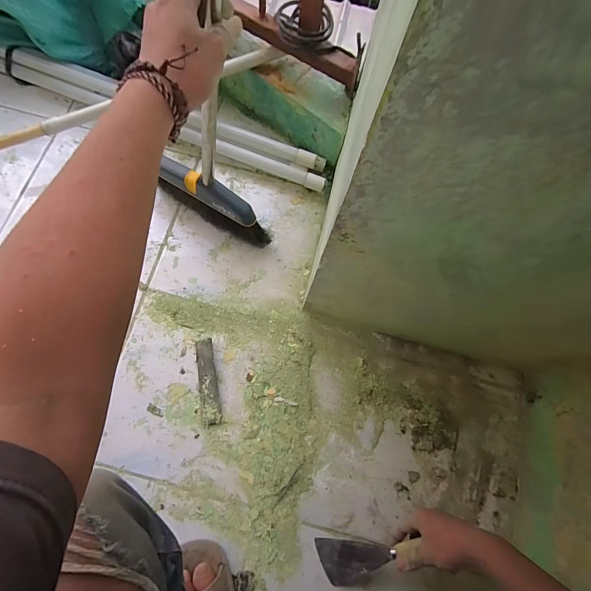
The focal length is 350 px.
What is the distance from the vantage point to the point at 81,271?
18.4 centimetres

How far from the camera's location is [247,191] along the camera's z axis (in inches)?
27.87

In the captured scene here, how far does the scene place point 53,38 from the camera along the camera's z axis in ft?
2.244

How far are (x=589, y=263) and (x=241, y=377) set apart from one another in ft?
1.576

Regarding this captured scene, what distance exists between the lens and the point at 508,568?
0.374 metres

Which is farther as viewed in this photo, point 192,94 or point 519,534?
point 519,534

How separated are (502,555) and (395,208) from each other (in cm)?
40.0

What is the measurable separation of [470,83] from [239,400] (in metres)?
0.528

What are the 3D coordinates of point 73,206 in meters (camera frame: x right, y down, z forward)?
(-0.125, -0.050, 0.191)

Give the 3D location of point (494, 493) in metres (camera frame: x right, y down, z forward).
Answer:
(0.335, 0.335, 0.589)

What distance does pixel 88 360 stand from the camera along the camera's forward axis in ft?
0.589

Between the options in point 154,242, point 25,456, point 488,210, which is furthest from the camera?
point 154,242

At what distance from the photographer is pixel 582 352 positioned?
0.500 m

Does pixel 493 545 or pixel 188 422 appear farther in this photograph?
pixel 188 422

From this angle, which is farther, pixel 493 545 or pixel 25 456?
pixel 493 545

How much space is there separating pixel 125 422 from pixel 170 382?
96 millimetres

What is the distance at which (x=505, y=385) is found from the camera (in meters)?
0.639

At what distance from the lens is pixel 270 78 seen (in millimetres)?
672

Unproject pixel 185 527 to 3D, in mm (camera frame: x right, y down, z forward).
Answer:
(-174, 366, 524)

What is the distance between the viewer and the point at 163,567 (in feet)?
1.051

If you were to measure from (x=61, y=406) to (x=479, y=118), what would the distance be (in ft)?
0.862

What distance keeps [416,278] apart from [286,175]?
0.420 m

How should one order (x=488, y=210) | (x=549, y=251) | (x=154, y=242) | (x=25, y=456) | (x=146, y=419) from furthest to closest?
(x=154, y=242) > (x=146, y=419) > (x=549, y=251) > (x=488, y=210) > (x=25, y=456)
